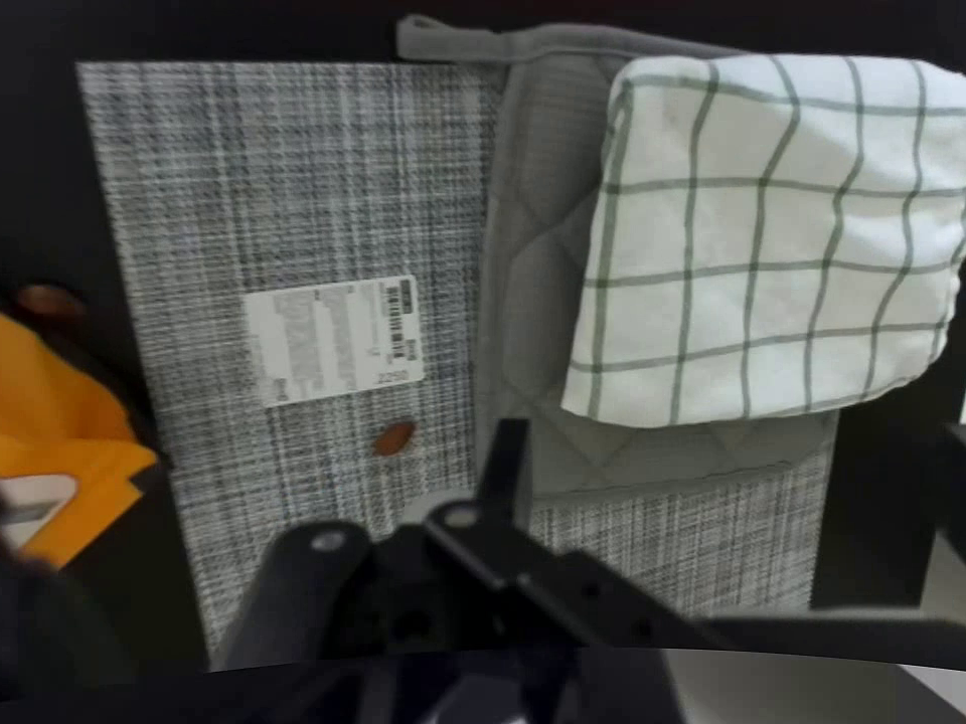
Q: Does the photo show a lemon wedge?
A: Nope
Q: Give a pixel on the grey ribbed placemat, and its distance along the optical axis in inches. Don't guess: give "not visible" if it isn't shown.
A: x=291, y=180, 9.7 inches
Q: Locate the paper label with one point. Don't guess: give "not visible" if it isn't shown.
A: x=334, y=340
